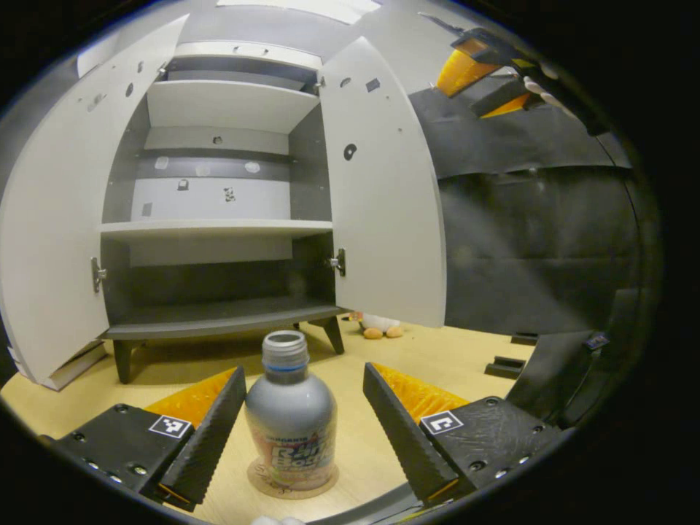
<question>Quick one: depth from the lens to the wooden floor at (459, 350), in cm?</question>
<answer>49.1 centimetres</answer>
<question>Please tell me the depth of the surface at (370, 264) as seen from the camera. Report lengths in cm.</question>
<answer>40.5 centimetres</answer>
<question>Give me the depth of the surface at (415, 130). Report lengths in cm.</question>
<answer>29.2 centimetres</answer>
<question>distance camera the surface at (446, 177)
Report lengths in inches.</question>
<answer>40.8 inches</answer>
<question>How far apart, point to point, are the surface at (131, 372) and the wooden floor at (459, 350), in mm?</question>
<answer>754 millimetres</answer>
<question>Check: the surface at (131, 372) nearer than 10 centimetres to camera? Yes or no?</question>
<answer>no</answer>
